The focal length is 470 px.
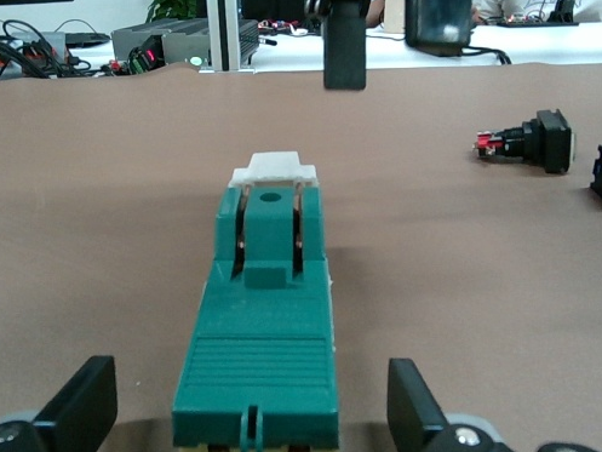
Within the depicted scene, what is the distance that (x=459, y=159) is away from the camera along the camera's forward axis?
0.360m

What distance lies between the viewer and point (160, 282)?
0.218m

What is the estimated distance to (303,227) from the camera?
17.6 cm

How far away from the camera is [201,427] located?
0.398 ft

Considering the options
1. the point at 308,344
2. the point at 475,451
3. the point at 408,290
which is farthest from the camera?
the point at 408,290

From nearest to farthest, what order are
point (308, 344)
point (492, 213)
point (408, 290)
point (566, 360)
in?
point (308, 344)
point (566, 360)
point (408, 290)
point (492, 213)

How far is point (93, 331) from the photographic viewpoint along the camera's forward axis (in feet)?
0.618

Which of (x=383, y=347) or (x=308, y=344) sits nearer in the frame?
(x=308, y=344)

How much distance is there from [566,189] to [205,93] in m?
0.405

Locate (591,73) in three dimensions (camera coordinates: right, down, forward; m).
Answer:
(0.398, -0.210, 0.648)

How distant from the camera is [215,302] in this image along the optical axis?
0.514 feet

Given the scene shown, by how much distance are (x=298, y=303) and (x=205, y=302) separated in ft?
0.102

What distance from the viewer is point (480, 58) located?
81.0cm

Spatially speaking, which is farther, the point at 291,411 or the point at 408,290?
the point at 408,290

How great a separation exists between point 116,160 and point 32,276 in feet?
0.530

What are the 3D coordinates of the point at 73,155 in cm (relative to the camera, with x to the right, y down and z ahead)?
(-18.8, -5.8, 37.6)

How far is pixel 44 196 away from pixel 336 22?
0.714 feet

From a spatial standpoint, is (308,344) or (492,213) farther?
(492,213)

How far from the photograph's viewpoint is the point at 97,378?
0.136 metres

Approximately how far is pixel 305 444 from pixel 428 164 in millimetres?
266

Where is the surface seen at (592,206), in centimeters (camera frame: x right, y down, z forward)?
(17.5, -1.2, 28.7)

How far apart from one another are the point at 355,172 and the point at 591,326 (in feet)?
0.596

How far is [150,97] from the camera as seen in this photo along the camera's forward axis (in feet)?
1.812
